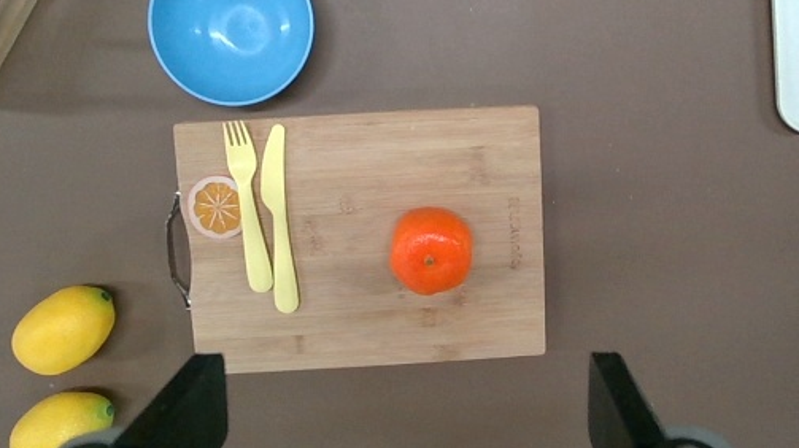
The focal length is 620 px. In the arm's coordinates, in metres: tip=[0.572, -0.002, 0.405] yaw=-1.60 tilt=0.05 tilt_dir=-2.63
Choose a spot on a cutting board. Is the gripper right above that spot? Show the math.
Cutting board: pixel (359, 286)
Going straight down, the gripper lands at: (425, 144)
Offset right in the picture ~ -0.064 m
Offset up in the picture ~ -0.130 m
Picture right, in the arm's axes = (cos(yaw), sin(yaw)) = (cos(-1.60), sin(-1.60)) = (-0.029, -1.000)
Picture up, in the arm's axes = (-sin(yaw), cos(yaw)) = (1.000, -0.029)
Move = offset right * picture right + offset up * picture up = -0.064 * (-0.029, -1.000) + (-0.130) * (1.000, -0.029) = (-0.128, 0.068) m
New position = tip + move = (0.572, -0.002) + (-0.128, 0.068) = (0.444, 0.066) m
Length of the move = sqrt((-0.128)**2 + 0.068**2) = 0.145 m
Lined up (within 0.02 m)? 0.145 >= 0.02, so no
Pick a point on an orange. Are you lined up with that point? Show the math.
Orange: pixel (429, 250)
Going straight down, the gripper lands at: (425, 144)
Offset right in the picture ~ 0.001 m
Offset up in the picture ~ -0.079 m
Picture right, in the arm's axes = (cos(yaw), sin(yaw)) = (cos(-1.60), sin(-1.60)) = (-0.029, -1.000)
Picture up, in the arm's axes = (-sin(yaw), cos(yaw)) = (1.000, -0.029)
Move = offset right * picture right + offset up * picture up = 0.001 * (-0.029, -1.000) + (-0.079) * (1.000, -0.029) = (-0.079, 0.001) m
New position = tip + move = (0.572, -0.002) + (-0.079, 0.001) = (0.493, -0.001) m
Length of the move = sqrt((-0.079)**2 + 0.001**2) = 0.079 m
Lined up (within 0.02 m)? 0.079 >= 0.02, so no
